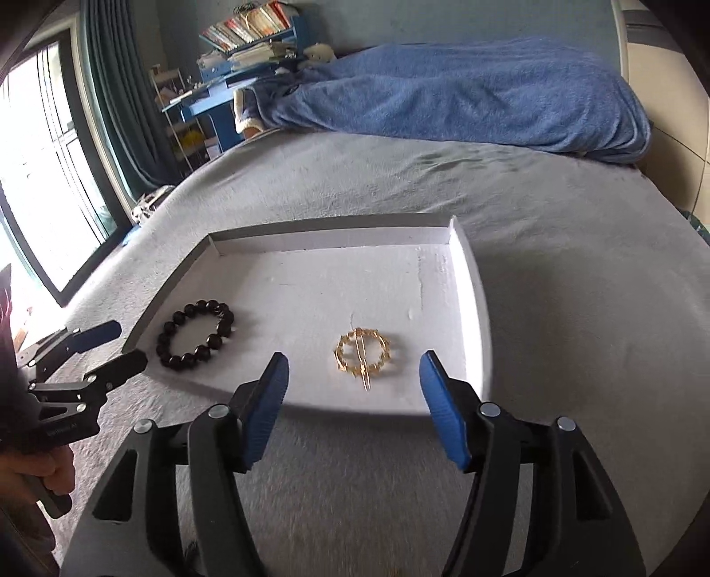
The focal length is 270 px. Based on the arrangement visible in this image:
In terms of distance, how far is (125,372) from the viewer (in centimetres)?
13.5

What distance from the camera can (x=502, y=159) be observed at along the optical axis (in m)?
0.456

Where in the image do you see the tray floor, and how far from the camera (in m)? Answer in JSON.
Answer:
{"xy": [311, 284], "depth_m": 0.257}

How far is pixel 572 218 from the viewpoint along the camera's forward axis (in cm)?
28.1

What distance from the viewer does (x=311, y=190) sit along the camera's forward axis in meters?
0.425

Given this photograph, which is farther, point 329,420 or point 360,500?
point 329,420

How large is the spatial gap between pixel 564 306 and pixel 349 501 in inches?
9.00

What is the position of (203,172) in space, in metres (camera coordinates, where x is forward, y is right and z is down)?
(0.580, -0.381, -0.306)

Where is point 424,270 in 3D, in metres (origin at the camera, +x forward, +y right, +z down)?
(0.244, 0.066, -0.019)

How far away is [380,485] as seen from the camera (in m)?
0.128

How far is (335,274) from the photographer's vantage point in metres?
0.261

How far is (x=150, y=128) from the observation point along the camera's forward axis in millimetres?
1293

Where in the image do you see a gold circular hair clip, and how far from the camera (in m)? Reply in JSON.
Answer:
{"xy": [363, 353], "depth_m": 0.188}

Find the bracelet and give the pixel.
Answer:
(195,335)

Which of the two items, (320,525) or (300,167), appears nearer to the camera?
(320,525)

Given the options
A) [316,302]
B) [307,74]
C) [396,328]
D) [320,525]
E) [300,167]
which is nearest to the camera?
[320,525]

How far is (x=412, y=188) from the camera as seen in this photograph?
37.7 centimetres

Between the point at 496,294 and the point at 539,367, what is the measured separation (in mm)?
78

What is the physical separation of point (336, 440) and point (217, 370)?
0.378ft

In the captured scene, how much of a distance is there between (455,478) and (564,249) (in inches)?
10.60
